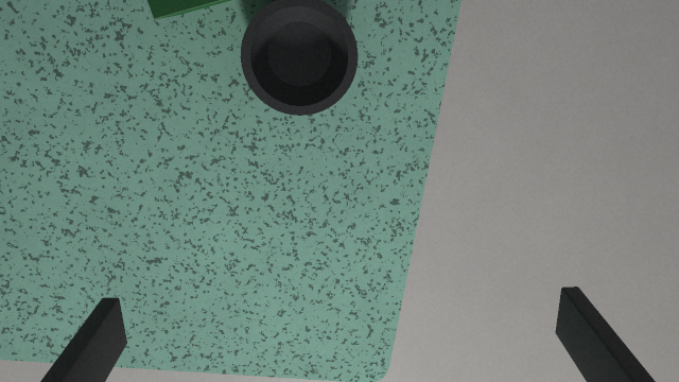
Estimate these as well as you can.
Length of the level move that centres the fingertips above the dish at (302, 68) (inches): 1.4 inches
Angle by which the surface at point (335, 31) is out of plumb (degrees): 26°
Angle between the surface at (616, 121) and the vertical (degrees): 90°
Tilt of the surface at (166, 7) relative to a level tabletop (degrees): 0°
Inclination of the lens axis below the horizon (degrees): 70°
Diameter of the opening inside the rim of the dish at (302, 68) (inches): 1.8 inches
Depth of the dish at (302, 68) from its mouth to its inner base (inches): 0.6 inches
